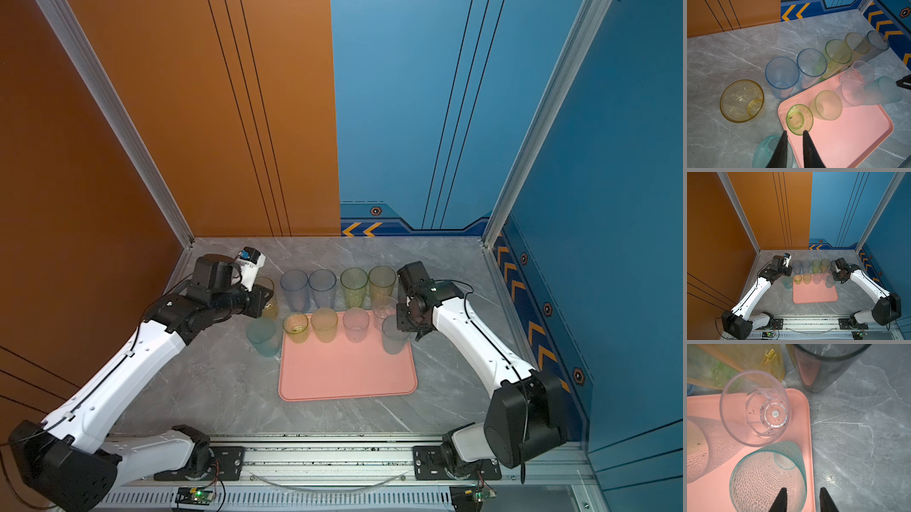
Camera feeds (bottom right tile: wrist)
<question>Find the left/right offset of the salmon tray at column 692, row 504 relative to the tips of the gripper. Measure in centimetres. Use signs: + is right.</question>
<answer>-25.5</answer>
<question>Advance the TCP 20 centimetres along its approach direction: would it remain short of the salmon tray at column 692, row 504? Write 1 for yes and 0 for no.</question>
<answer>0</answer>
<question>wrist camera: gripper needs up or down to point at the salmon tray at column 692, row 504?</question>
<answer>down</answer>
